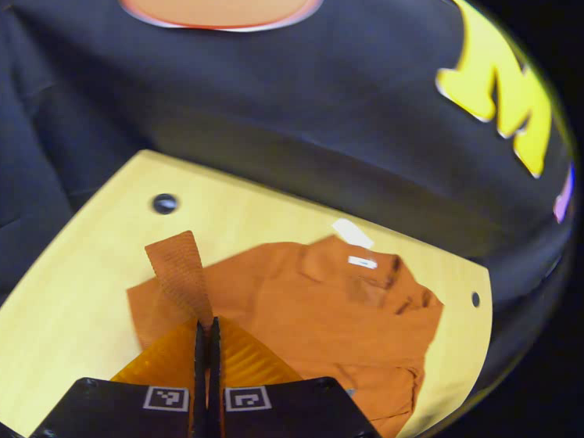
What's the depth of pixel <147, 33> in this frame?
Around 0.201m.
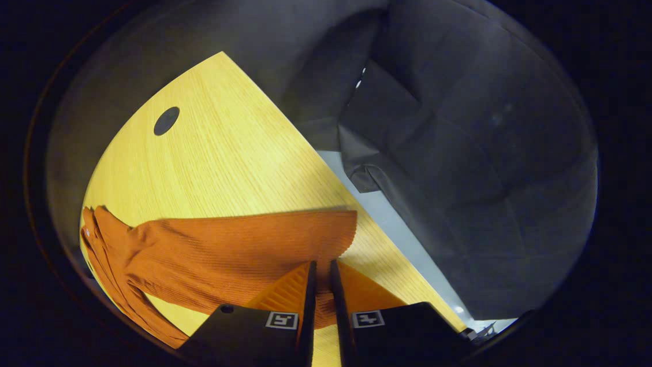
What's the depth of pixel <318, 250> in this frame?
Around 0.132m.
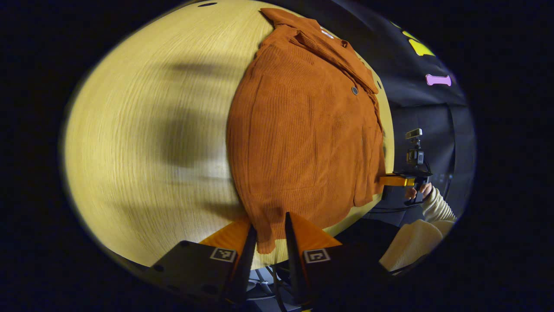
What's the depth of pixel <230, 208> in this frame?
Around 0.136m.
